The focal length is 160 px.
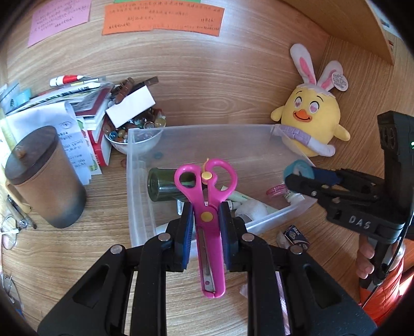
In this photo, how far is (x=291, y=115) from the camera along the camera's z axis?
317 mm

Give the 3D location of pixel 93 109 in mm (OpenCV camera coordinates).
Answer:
(-144, -74, 156)

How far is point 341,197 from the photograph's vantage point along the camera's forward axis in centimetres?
9.6

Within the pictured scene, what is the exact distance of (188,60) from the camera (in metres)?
0.242

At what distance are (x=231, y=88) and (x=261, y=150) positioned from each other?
148 mm

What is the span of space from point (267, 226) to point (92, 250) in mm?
230

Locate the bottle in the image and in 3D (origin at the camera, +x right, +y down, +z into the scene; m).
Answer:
(161, 187), at (-0.049, 0.022, 0.166)

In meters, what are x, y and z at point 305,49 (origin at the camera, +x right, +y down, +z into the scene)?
(0.230, -0.272, 0.237)

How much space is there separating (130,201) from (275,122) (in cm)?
41.5

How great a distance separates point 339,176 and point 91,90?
1.056 ft

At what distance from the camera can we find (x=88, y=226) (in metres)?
0.160

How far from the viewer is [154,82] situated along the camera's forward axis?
0.240 meters

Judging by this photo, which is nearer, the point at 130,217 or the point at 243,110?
the point at 130,217

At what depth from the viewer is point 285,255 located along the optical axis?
0.213ft

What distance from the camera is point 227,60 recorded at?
0.263 meters

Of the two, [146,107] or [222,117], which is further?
[222,117]

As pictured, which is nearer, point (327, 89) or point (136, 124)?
point (136, 124)

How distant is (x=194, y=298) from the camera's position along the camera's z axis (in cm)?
12.9

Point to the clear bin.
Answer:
[197, 128]
